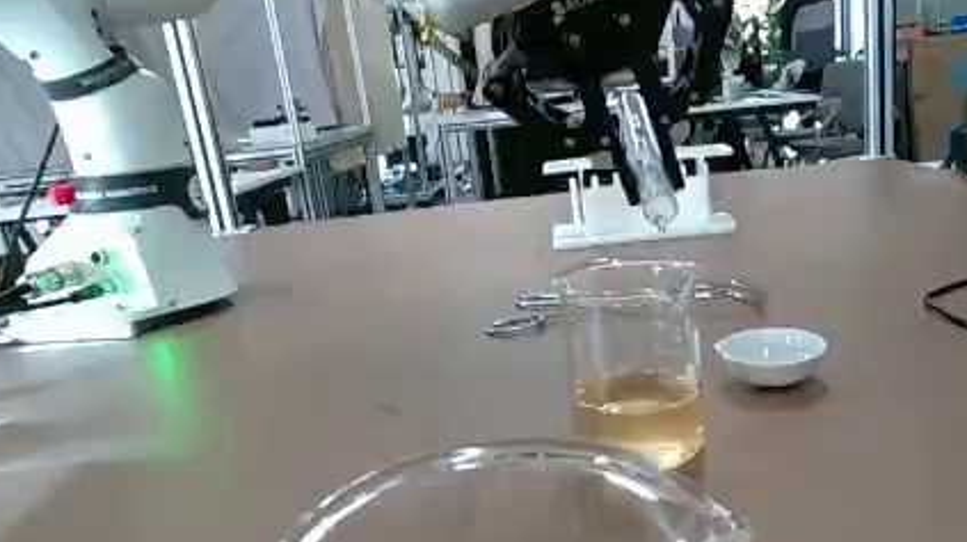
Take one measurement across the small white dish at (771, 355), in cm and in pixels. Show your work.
True size ≈ 6.0 cm
Edge pixels: (721, 357), (821, 357)
Size in the image = 821 - 721 = 100 px
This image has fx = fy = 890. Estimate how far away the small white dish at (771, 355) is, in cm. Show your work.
Depth = focal length · true size / size in the image = 890 · 6.0 / 100 = 53.4 cm
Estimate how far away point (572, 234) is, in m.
1.090
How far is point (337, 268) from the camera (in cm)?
109.7
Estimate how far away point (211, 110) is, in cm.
151.9
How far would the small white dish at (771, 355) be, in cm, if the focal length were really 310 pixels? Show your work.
Depth = focal length · true size / size in the image = 310 · 6.0 / 100 = 18.6 cm
